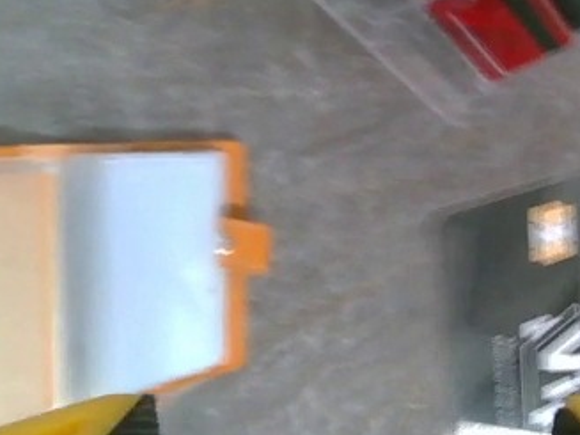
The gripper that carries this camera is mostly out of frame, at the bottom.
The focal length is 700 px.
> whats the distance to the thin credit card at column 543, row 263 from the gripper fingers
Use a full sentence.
The distance separating the thin credit card at column 543, row 263 from the fingertips is 5.8 centimeters.
